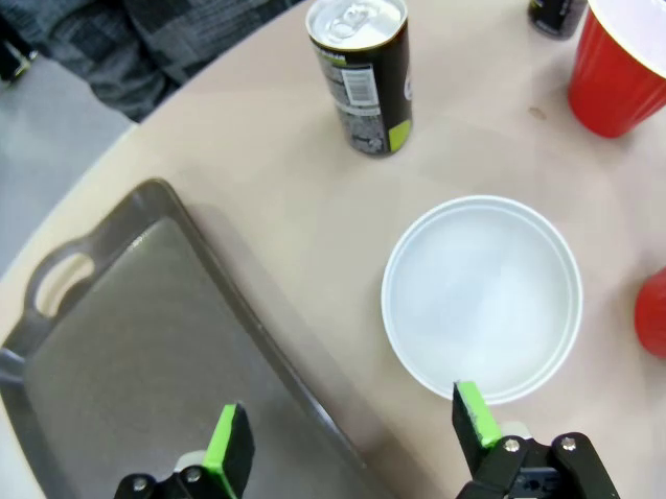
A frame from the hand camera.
Question: Which is closer to the camera if you compare the can at (360, 72) and the bowl at (480, 296)?
Answer: can

Question: For the spot at (88, 447) and the spot at (325, 42), how much farther from the camera is the first, in inches? Round it. Leave out the unit.
Answer: 2

Question: What's the distance to the spot at (352, 345) from the camera position, in inches? Round it. Leave out the unit.
Answer: 9

Question: Tell me how far into the scene the spot at (595, 243) sits, measured from the camera. Answer in inches. Round it. Leave out the unit.
Answer: 9

